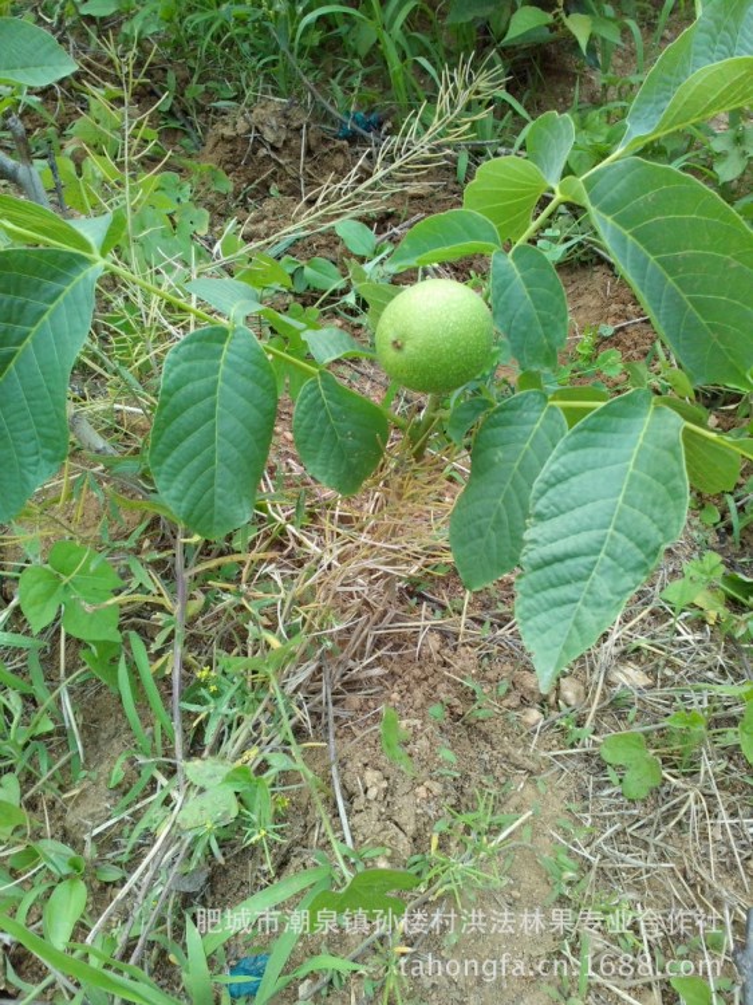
distant one of the green walnut fruit, the spot at [3, 558] = The spot at [3, 558]
measured depth of the large green leaf seen at [599, 527] = 39.1 cm
estimated 3D distance, the green walnut fruit seen at [434, 337] to the spot at [414, 662] = 24.0 cm
the spot at [414, 662] distance from lens = 60.1 cm
distance from camera to the spot at [700, 319] = 41.3 cm
camera range to the spot at [409, 800] = 54.5 cm
